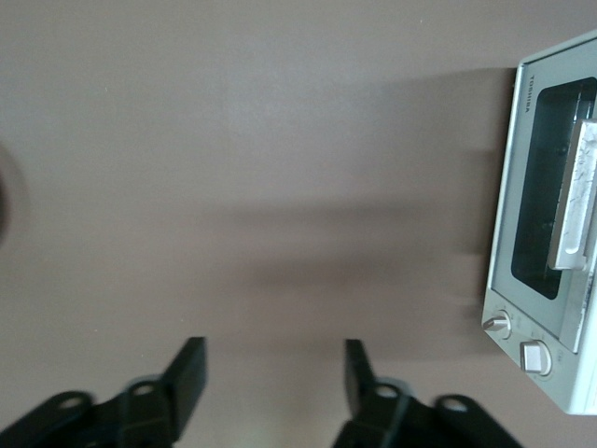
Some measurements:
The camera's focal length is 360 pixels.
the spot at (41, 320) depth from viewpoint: 538 mm.
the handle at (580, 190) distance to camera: 316 mm.
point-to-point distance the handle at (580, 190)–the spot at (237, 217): 391 mm.
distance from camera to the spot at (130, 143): 486 mm.
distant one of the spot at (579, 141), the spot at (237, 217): The spot at (237, 217).
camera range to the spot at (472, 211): 511 mm.
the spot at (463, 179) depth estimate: 501 mm.
